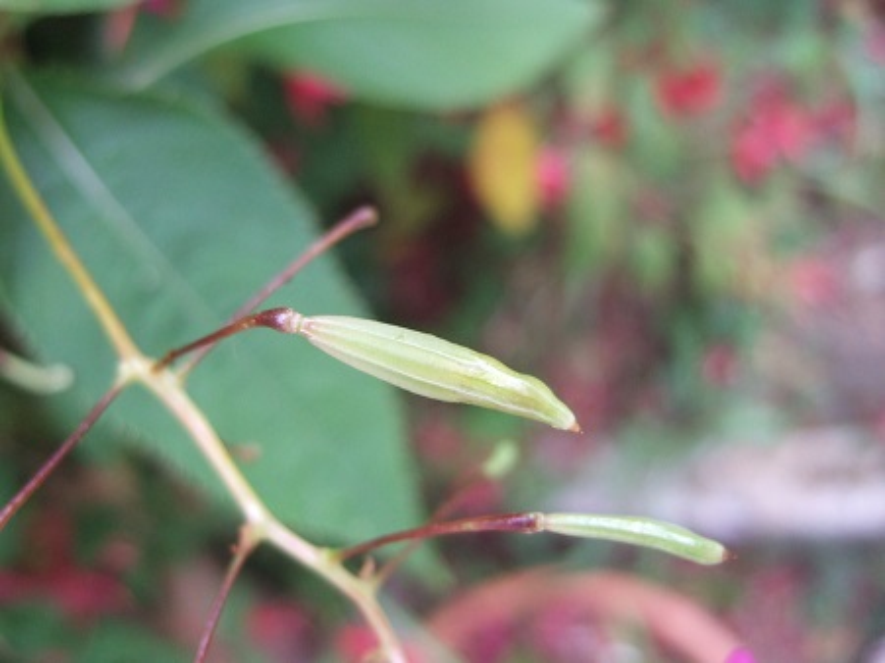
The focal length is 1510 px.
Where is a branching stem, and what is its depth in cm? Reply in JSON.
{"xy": [291, 271], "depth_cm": 14.4}
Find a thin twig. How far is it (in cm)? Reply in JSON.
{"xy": [452, 528], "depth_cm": 13.0}
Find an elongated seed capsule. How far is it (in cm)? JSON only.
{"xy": [434, 367], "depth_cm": 11.5}
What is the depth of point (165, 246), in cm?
20.1
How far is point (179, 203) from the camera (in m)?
0.203
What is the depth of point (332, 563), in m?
0.135
